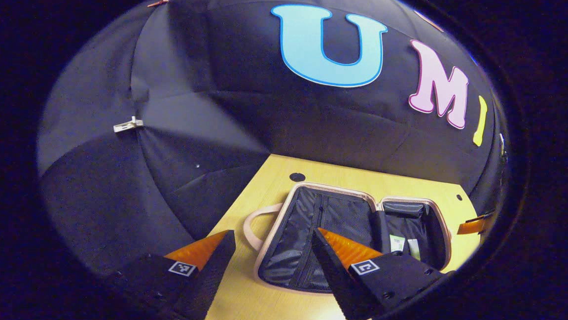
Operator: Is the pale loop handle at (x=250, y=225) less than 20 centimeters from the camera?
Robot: No
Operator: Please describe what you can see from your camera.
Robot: I see an open, dark-lined suitcase with a pale pink edge on a light wooden table, with black fabric and large colourful letters behind it and my two black and orange gripper fingers in the foreground.
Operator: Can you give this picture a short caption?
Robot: An open suitcase with a dark lining lies on a wooden table in front of a black curtain with colourful letters.
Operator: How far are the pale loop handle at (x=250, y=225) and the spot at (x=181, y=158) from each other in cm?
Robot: 37.5
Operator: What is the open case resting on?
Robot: The open case is resting on a light wooden table.
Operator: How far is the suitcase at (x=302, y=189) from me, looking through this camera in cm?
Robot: 40.4
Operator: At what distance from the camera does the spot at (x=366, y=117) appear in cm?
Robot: 43.2
